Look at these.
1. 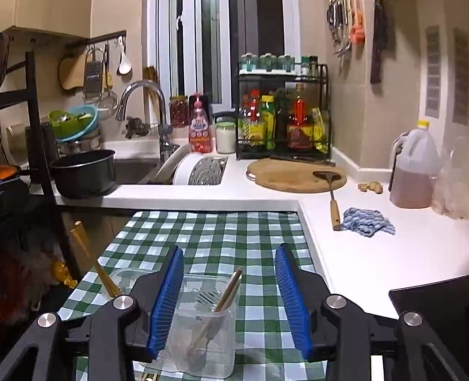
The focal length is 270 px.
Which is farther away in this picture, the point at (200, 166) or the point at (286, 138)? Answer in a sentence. For the point at (200, 166) versus the point at (286, 138), the deeper object is the point at (286, 138).
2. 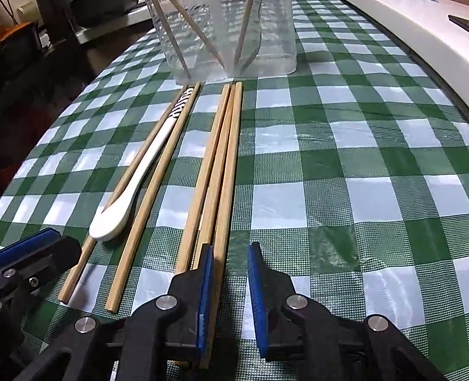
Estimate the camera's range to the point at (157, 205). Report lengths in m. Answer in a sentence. The z-distance from the camera to the point at (157, 205) is 0.166 m.
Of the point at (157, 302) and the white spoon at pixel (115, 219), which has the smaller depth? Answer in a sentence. Depth-wise, of the point at (157, 302) and the white spoon at pixel (115, 219), the nearer is the point at (157, 302).
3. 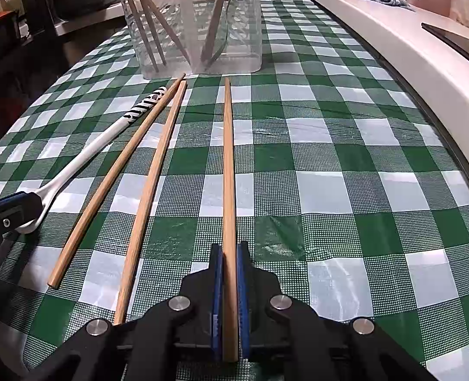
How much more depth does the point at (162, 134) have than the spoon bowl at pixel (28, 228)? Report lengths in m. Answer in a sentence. How much farther the point at (162, 134) is than the spoon bowl at pixel (28, 228) from the camera: 0.055 m.
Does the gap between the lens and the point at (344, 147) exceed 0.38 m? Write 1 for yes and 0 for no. 0
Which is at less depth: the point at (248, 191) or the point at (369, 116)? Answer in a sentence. Depth-wise, of the point at (248, 191) and the point at (369, 116), the nearer is the point at (248, 191).
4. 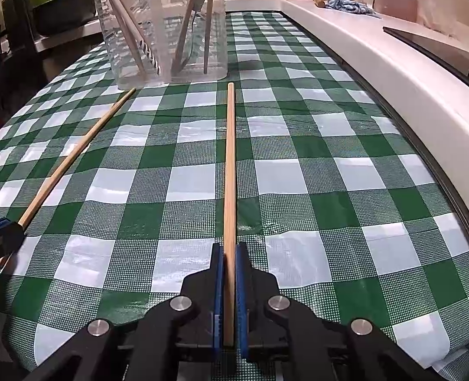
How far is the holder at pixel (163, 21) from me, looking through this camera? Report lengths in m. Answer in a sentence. The estimated depth of the holder at pixel (163, 21) from the camera is 0.238 m.
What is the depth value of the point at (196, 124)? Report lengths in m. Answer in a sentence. The image puts the point at (196, 124) at a depth of 0.218 m.
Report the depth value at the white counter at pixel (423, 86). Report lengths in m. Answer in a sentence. The camera is separated from the white counter at pixel (423, 86) by 0.155 m.
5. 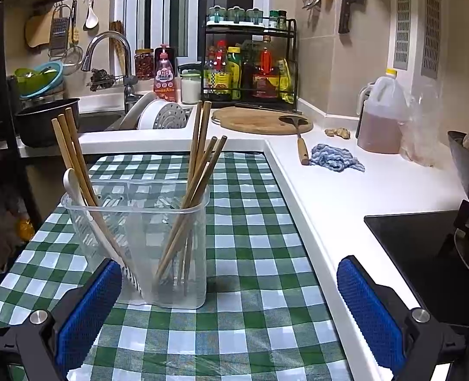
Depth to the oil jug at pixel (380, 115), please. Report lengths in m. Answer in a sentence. From the viewpoint of this photo, the oil jug at pixel (380, 115) is 0.637 m away.
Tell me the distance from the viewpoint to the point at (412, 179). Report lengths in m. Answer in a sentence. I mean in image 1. The distance from the camera to the point at (412, 179) is 0.612 m.
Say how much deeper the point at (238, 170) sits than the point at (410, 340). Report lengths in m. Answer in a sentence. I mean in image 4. Taking the point at (410, 340) as the reference, the point at (238, 170) is farther away by 0.086 m.
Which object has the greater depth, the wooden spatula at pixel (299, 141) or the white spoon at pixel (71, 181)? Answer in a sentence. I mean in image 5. Of the wooden spatula at pixel (299, 141) and the white spoon at pixel (71, 181), the camera is farther from the wooden spatula.
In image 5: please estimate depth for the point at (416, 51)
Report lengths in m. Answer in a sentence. The distance from the camera to the point at (416, 51) is 0.576 m.
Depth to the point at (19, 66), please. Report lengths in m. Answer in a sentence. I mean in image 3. The estimated depth of the point at (19, 66) from the camera is 0.535 m.
